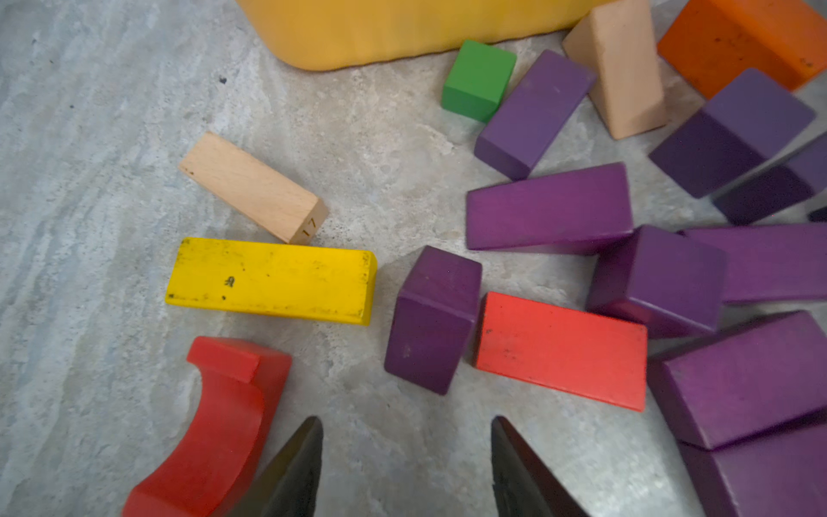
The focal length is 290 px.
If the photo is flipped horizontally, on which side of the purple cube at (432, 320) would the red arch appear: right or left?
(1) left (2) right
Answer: 2
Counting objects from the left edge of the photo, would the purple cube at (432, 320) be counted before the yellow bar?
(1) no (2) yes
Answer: 1
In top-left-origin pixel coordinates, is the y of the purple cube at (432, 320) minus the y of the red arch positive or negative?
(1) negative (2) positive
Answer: 1
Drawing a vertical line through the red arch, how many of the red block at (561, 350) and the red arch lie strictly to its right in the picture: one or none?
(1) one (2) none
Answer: 1
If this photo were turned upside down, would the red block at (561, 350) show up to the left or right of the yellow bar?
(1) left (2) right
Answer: 1
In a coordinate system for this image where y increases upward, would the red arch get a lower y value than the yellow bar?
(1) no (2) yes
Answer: 2
